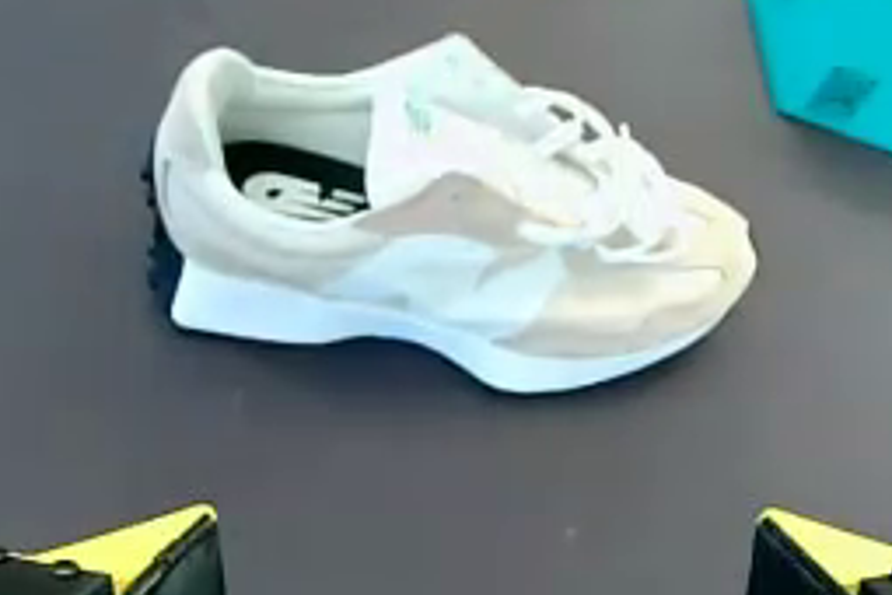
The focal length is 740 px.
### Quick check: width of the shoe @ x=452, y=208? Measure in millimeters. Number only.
125

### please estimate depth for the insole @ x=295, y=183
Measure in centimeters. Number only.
32.5

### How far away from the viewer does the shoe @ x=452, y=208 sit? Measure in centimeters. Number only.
26.2

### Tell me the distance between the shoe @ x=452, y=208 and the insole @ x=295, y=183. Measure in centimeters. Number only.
9.9

